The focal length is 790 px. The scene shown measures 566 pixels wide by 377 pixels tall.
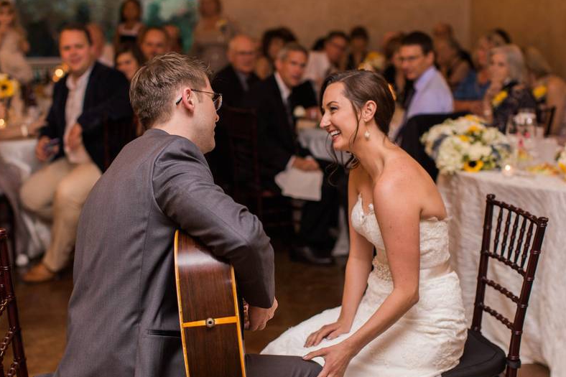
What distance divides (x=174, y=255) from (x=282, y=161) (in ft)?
12.1

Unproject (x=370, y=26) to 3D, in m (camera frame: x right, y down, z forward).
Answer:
(1.14, -2.11, 10.31)

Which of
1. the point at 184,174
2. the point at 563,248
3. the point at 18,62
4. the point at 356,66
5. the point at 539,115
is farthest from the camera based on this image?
the point at 356,66

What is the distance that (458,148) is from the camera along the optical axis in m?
3.71

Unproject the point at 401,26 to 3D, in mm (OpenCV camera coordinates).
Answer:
(1564, -2126, 10371)

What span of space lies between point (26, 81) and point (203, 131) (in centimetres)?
646

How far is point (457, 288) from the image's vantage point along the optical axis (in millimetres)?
2261

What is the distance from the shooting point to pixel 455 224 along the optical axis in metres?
3.78

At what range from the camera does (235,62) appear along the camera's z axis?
631 cm

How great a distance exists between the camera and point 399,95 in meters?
7.01

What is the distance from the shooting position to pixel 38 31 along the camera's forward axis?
9958 mm

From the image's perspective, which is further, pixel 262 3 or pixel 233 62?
pixel 262 3

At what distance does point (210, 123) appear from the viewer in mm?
1801

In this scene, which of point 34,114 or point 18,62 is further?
point 18,62

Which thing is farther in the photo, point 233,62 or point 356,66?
point 356,66

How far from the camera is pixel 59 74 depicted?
6.69m

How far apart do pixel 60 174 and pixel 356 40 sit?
534 centimetres

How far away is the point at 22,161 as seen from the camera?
5.20 meters

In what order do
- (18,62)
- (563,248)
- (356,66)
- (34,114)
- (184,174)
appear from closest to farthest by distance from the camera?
(184,174) < (563,248) < (34,114) < (18,62) < (356,66)

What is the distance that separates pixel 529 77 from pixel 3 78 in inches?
158

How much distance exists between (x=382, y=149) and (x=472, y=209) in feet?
5.06

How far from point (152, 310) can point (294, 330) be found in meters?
0.75

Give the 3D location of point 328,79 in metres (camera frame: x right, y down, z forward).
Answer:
(0.13, -0.31, 2.24)
